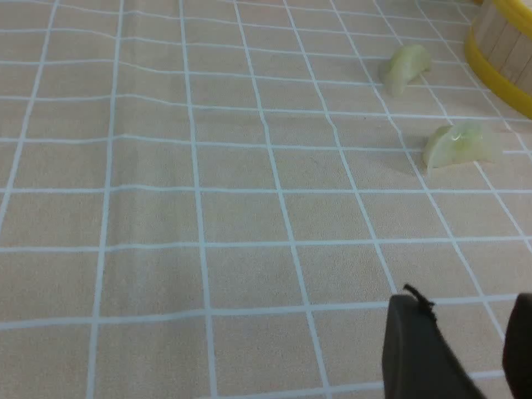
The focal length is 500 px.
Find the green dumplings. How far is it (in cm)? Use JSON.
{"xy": [405, 68], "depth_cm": 42.3}
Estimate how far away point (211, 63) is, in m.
0.379
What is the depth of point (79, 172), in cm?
27.3
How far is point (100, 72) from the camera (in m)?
0.343
